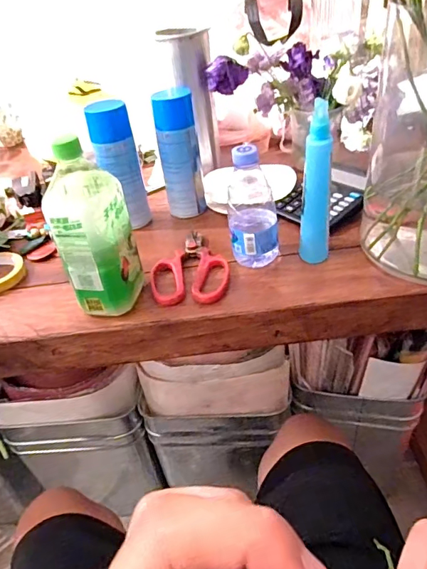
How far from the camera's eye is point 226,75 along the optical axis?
2.373 ft

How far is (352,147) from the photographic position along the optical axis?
0.74 meters

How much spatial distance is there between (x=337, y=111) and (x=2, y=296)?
2.080 ft

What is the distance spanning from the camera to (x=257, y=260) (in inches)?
24.71

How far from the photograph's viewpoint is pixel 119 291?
0.54 meters

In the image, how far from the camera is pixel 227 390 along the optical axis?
78.2 cm

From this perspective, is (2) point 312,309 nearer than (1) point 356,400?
Yes

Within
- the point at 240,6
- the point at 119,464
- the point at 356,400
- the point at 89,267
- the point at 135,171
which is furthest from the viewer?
the point at 119,464

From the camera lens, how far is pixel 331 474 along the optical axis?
58.2cm

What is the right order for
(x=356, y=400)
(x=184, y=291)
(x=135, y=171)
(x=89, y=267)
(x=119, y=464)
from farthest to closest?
(x=119, y=464), (x=356, y=400), (x=135, y=171), (x=184, y=291), (x=89, y=267)

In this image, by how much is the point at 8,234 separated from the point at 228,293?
0.42 metres

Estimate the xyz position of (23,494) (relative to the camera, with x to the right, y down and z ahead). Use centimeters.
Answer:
(-44.9, 49.8, 104.0)

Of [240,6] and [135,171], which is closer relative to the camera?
[135,171]

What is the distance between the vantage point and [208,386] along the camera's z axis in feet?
2.55

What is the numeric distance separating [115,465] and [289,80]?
98.0 centimetres

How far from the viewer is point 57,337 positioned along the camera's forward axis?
0.56 meters

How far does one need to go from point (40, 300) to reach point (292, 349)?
0.46 m

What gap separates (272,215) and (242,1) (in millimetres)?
693

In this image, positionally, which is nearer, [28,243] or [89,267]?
[89,267]

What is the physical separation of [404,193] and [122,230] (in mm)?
350

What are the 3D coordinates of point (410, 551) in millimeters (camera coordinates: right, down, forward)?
(79, 108, 177)

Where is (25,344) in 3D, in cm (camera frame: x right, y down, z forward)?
(-23.8, 7.6, 55.5)

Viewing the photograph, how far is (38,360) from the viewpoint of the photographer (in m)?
0.57
